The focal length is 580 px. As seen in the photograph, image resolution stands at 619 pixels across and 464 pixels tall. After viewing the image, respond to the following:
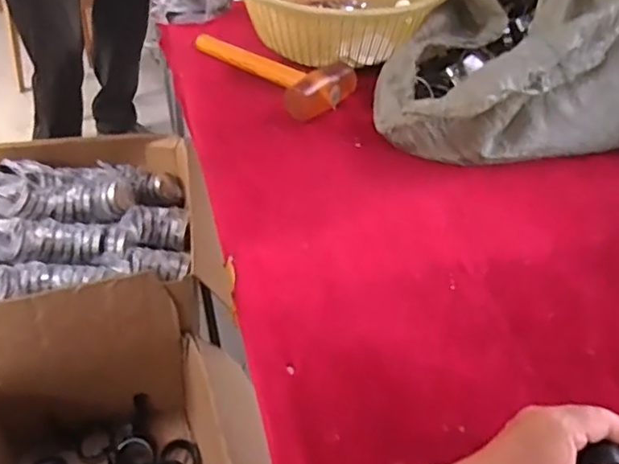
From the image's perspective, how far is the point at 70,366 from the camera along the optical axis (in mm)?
1083

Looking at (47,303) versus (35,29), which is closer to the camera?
(47,303)

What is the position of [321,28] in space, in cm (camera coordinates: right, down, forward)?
(1.8, -31.1, 84.8)

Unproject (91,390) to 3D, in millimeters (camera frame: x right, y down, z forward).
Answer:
(-422, 301, 1150)

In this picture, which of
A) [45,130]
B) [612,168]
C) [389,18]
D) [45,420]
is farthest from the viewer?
[45,130]

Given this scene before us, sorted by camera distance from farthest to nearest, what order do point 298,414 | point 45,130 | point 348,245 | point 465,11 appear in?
point 45,130 > point 465,11 > point 348,245 > point 298,414

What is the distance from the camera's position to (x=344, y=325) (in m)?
0.549

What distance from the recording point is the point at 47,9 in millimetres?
1438

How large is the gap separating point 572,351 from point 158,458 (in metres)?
0.879

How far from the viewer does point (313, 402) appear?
493mm

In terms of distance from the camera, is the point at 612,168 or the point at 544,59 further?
the point at 612,168

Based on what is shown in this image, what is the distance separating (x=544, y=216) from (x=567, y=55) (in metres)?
0.211

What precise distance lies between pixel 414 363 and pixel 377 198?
23.7 centimetres

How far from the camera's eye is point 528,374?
0.531 metres

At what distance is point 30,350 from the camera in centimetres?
101.4

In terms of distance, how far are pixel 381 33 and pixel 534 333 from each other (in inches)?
20.06

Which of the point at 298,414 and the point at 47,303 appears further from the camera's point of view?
the point at 47,303

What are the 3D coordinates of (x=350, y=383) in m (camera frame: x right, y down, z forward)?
(0.034, 0.126, 0.506)

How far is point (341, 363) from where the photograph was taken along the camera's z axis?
0.520m

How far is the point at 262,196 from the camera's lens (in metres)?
0.678

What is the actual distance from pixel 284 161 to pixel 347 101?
0.171 m

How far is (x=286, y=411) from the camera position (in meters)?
0.487

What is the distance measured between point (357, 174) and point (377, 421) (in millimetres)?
336
